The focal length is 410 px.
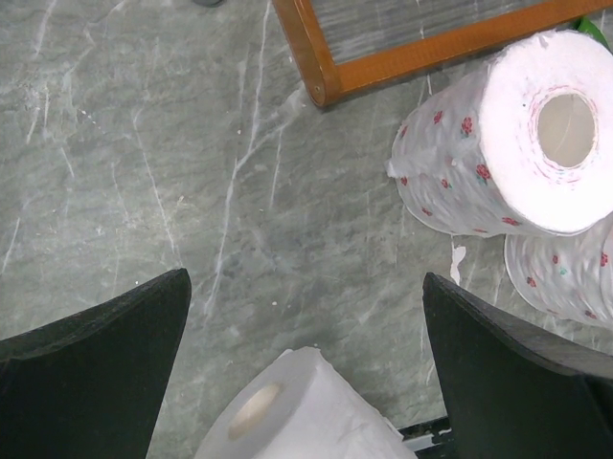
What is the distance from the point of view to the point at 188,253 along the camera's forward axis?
0.954 feet

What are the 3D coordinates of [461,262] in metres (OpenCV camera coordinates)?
(0.127, 0.027, 0.334)

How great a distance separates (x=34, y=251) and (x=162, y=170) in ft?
0.312

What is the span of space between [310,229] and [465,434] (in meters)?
0.213

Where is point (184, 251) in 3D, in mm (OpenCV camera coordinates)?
(-84, 15, 290)

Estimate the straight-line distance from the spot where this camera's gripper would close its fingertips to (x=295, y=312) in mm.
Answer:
162

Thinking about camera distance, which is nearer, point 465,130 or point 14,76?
point 465,130

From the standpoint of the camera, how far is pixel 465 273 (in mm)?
335

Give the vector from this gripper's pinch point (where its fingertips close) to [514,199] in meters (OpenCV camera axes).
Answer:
(0.110, -0.034, 0.064)

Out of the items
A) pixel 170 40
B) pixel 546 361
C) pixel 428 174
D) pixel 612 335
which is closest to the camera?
pixel 546 361

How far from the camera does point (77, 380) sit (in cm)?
8.0

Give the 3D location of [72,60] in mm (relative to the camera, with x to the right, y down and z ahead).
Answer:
(-154, -112, 277)

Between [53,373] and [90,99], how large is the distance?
254mm

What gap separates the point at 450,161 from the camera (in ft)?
0.781

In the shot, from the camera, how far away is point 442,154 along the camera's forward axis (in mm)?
242

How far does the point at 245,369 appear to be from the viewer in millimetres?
298

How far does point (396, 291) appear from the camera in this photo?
322 millimetres

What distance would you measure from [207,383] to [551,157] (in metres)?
0.262

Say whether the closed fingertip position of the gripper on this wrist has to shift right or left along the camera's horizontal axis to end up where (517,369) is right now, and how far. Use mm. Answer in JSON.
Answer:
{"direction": "right", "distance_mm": 42}

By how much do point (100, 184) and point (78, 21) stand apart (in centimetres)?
10.9

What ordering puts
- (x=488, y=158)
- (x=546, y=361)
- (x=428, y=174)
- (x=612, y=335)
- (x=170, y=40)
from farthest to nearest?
(x=612, y=335) → (x=170, y=40) → (x=428, y=174) → (x=488, y=158) → (x=546, y=361)

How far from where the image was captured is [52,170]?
0.274 metres

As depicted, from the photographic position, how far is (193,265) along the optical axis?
11.47 inches

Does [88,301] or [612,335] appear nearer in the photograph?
[88,301]

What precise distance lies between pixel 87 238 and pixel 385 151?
0.727 feet

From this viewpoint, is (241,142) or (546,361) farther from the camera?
(241,142)

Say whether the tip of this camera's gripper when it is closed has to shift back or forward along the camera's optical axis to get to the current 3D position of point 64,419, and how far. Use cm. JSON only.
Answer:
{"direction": "back", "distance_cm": 7.3}
